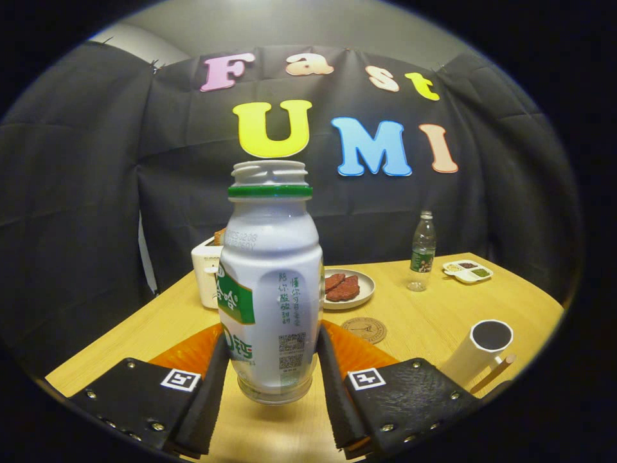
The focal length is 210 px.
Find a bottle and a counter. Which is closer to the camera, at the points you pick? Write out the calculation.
Bottle: at (270, 289), depth ≈ 8.5 cm
Counter: at (425, 322), depth ≈ 30.0 cm
Comparison: 8.5 < 30.0
Closer to the camera: bottle
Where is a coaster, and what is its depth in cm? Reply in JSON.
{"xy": [364, 328], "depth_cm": 32.7}
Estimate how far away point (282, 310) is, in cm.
8.8
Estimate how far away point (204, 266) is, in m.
0.381
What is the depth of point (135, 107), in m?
0.582
